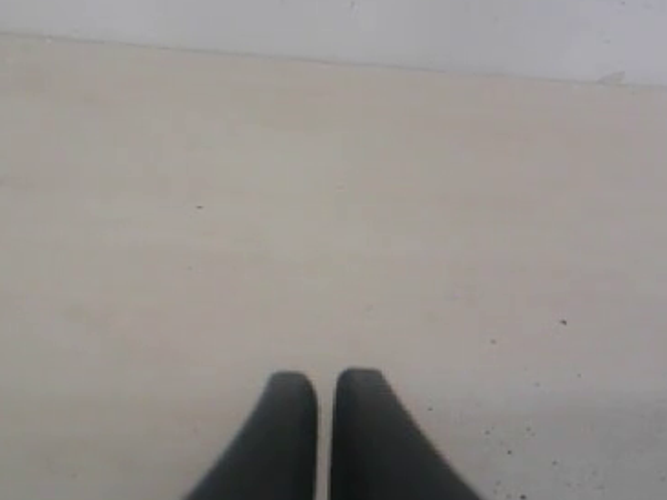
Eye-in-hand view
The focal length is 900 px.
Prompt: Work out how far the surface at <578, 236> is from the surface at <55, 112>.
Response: 13 inches

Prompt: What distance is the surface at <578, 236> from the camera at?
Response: 21 inches

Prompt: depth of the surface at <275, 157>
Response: 22 inches

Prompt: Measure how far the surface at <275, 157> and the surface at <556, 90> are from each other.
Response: 10 inches

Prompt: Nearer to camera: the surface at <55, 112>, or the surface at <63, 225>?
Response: the surface at <63, 225>

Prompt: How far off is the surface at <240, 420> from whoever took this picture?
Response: 15 inches

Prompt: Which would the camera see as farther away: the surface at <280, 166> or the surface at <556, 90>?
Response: the surface at <556, 90>

